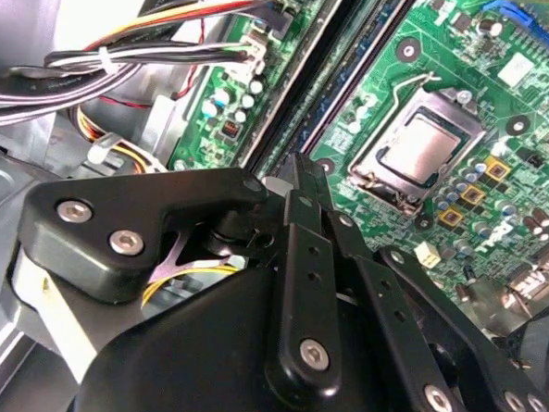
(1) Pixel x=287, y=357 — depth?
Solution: Roughly 6.3 centimeters.
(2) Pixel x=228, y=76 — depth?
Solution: Roughly 18.7 centimeters.
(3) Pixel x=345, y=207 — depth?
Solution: Roughly 22.8 centimeters.
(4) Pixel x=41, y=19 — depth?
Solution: Roughly 19.7 centimeters.
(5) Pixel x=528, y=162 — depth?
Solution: Roughly 19.5 centimeters.
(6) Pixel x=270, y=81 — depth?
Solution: Roughly 18.5 centimeters.
